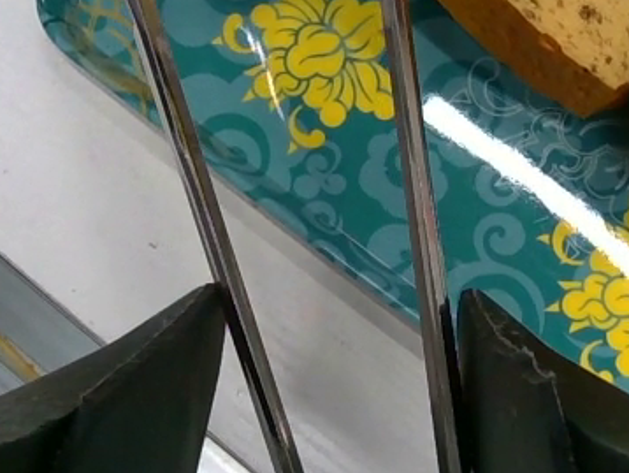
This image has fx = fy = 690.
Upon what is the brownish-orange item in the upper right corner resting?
The brownish-orange item is resting on a teal tray with a floral pattern.
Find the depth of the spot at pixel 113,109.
About 24.2 centimeters.
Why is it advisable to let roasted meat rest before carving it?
Resting allows the meat to retain more of its juices when it is carved.
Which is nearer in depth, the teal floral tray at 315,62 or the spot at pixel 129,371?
The spot at pixel 129,371.
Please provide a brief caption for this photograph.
Robot gripper above a patterned teal tray
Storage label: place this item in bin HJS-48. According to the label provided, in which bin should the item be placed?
The item should be placed in bin HJS-48.
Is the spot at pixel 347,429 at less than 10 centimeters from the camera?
No.
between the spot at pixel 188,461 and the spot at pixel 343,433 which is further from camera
The spot at pixel 343,433.
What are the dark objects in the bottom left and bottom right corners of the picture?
Black gripper fingers
